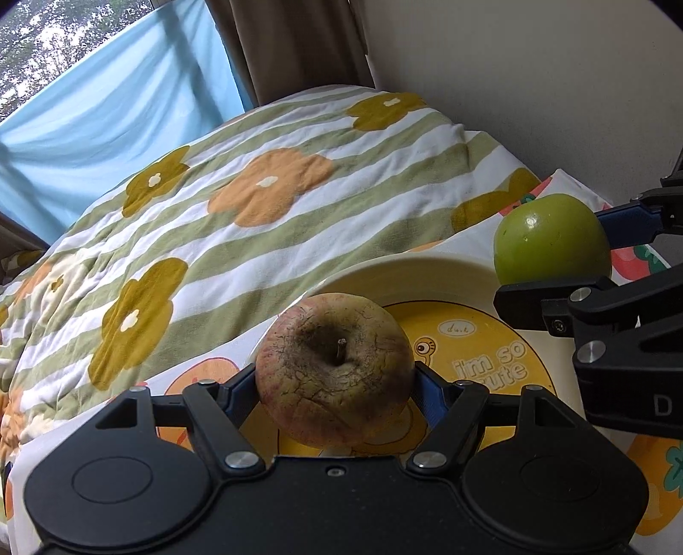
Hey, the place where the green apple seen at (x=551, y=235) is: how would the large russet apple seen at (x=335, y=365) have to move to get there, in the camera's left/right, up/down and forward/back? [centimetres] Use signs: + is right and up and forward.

[+7.9, +4.9, -2.6]

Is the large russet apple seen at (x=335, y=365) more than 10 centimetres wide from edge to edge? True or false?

false

